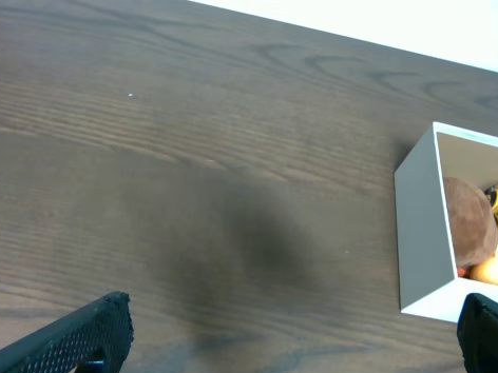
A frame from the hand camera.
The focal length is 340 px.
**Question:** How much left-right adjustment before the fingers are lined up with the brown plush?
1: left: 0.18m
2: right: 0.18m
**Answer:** 2: right: 0.18m

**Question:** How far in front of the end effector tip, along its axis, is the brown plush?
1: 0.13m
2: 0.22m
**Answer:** 2: 0.22m

